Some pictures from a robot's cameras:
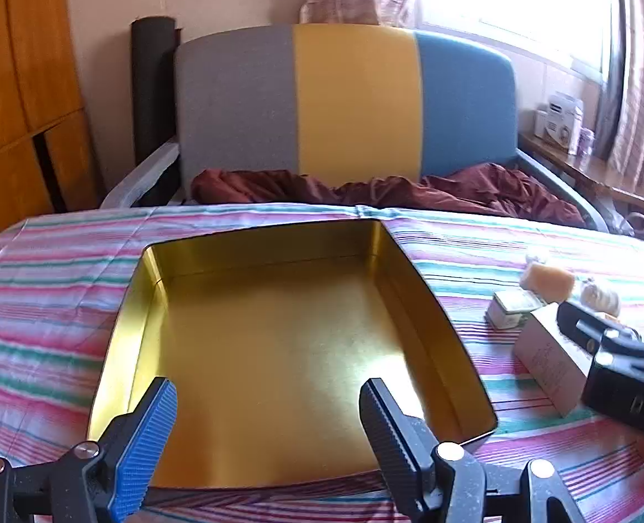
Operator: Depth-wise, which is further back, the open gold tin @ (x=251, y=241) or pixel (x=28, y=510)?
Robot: The open gold tin @ (x=251, y=241)
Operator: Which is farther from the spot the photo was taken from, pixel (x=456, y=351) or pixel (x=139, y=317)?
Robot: Pixel (x=139, y=317)
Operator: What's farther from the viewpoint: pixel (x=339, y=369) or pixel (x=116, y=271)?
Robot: Pixel (x=116, y=271)
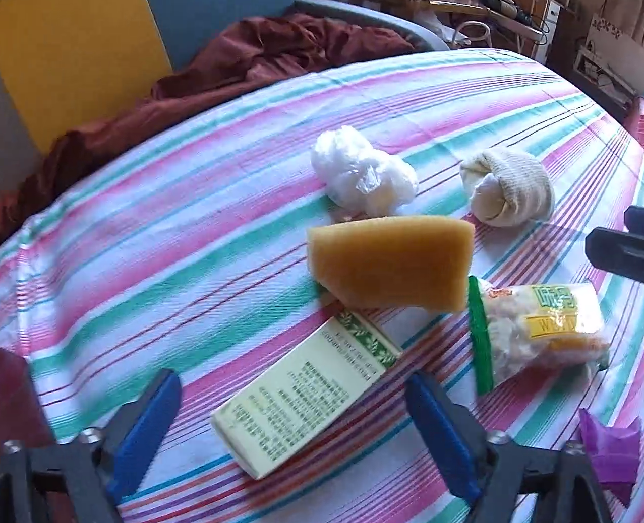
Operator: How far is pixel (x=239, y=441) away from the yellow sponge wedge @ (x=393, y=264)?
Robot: About 8.3 cm
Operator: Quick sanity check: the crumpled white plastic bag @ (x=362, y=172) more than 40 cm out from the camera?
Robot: Nope
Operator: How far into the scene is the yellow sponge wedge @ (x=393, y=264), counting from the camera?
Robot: About 11.0 cm
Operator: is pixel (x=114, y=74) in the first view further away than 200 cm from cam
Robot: Nope
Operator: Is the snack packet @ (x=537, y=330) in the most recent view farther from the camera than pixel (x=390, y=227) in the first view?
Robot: Nope
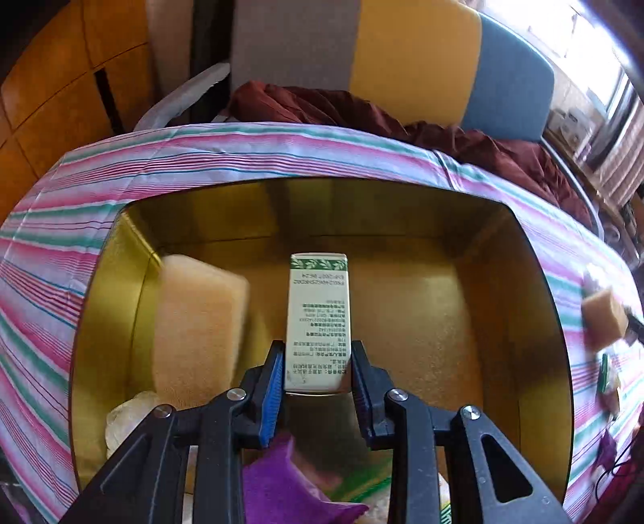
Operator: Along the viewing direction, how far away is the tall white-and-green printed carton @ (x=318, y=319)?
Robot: About 10.4 cm
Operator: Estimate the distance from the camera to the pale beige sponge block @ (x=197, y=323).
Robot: About 10.7 cm
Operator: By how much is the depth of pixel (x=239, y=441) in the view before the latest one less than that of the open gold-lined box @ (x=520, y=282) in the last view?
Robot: 3.9 cm
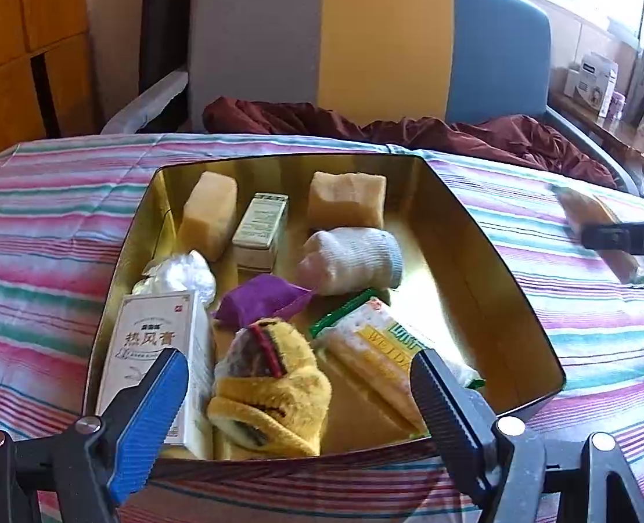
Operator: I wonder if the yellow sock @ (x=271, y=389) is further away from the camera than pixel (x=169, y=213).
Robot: Nope
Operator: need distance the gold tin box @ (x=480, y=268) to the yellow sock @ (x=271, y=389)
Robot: About 19.3 cm
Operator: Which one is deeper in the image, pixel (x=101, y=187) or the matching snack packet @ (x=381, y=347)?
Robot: Pixel (x=101, y=187)
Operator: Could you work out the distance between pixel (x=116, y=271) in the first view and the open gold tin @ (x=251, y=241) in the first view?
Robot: About 19.6 cm
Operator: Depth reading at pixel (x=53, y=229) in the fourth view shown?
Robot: About 31.5 cm
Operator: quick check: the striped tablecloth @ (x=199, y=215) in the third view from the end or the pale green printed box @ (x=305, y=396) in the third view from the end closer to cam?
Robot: The pale green printed box
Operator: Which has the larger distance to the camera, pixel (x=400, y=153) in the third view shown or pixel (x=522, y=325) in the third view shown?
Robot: Pixel (x=400, y=153) in the third view shown
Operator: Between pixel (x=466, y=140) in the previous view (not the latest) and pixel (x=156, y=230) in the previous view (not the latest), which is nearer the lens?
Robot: Pixel (x=156, y=230) in the previous view (not the latest)
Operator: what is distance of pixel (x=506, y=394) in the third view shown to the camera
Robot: About 12.5 cm
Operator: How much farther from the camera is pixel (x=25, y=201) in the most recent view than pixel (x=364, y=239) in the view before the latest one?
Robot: 18.1 cm
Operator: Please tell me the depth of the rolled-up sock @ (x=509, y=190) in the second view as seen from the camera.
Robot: About 15.2 cm
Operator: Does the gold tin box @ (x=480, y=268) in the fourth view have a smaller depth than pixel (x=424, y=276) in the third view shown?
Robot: Nope
